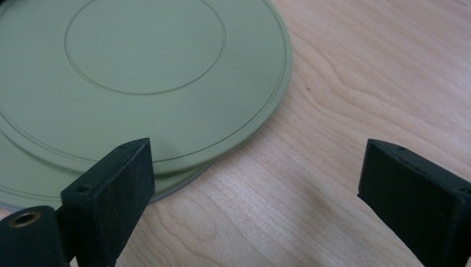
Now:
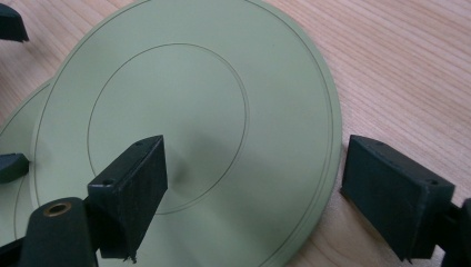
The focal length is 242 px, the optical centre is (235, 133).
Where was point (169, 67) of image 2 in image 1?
out of view
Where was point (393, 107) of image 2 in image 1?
[347, 38]
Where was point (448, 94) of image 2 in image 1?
[373, 37]
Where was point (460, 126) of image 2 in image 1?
[380, 51]
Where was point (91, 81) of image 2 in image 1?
out of view
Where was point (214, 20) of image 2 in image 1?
out of view
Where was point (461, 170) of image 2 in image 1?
[383, 71]
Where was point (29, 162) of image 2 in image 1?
moved
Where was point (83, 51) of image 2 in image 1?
out of view
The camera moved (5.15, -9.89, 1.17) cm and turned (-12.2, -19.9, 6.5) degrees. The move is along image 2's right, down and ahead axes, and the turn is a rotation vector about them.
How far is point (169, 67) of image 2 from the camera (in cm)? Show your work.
Same point in image 1: out of view, so can't triangulate
Depth by eye ≈ 11.2 cm
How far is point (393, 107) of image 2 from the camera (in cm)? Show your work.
Same point in image 1: (347, 38)
Lens distortion: small
Corrected for the turn = (347, 38) rotated by (12.2, 19.9, -6.5) degrees = (483, -94)
Disparity in y = -94 - 107 = -201 px
Pixels from centre = -94 - 133 = -227 px
Depth = (focal length * move down - pixels from centre * move ahead) / disparity = (242 * (-9.89) - (-227) * 1.17) / (-201) = (-2393.38 - (-265.59)) / (-201) = -2127.79 / (-201) = 10.6 cm
